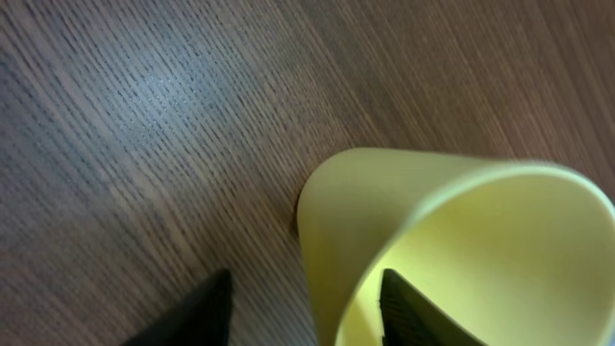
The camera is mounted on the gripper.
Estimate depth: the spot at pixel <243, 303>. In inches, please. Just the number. 5.6
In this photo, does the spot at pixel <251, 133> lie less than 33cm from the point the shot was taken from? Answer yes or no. yes
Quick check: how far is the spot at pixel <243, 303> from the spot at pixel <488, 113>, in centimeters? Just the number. 17.6
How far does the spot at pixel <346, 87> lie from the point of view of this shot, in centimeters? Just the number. 15.8
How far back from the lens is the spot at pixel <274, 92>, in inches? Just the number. 5.8
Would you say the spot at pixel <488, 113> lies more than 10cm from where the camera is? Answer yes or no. yes
